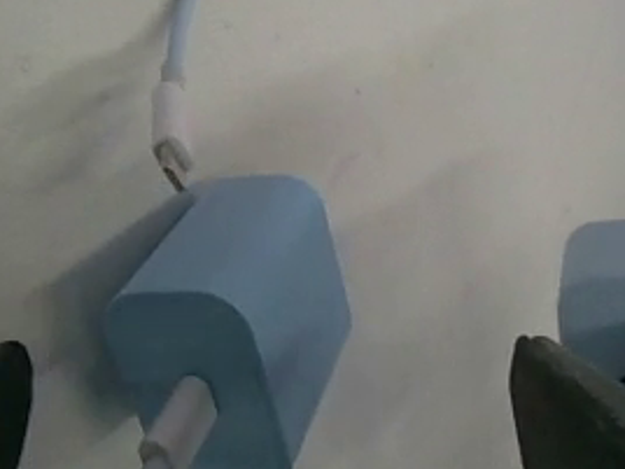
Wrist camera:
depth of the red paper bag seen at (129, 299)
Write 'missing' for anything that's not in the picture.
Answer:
missing
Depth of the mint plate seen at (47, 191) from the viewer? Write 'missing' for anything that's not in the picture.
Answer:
missing
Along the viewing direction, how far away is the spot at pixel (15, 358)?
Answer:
In this image, the depth of the spot at pixel (15, 358) is roughly 0.141 meters.
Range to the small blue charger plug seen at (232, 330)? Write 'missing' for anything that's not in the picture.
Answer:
From where the picture was taken, the small blue charger plug seen at (232, 330) is about 0.148 meters away.
